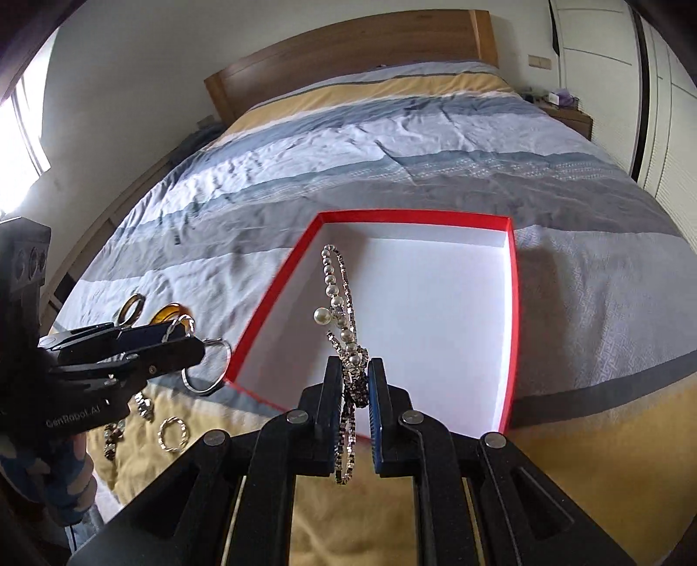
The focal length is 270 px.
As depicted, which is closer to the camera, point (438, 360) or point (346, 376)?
point (346, 376)

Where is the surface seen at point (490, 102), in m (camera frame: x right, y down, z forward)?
(0.479, -0.683, 0.673)

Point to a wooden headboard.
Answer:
(349, 52)

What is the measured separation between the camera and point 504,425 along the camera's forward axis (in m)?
0.128

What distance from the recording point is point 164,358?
4.61 inches

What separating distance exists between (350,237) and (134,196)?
185.8 cm

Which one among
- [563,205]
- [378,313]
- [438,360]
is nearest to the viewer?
[438,360]

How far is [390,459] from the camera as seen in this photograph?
63 millimetres

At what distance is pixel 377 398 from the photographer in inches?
3.47

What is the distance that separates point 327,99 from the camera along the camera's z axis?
0.986 metres

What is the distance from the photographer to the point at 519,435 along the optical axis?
14.1cm

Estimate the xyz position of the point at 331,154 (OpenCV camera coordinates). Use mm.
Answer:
(-52, -320, 545)

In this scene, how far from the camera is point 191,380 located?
9.61 inches

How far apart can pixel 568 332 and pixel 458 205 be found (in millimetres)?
202

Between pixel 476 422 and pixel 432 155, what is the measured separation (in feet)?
1.442

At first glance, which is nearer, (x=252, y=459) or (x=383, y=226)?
(x=252, y=459)

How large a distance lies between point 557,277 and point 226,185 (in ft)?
2.383

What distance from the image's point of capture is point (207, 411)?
216 millimetres
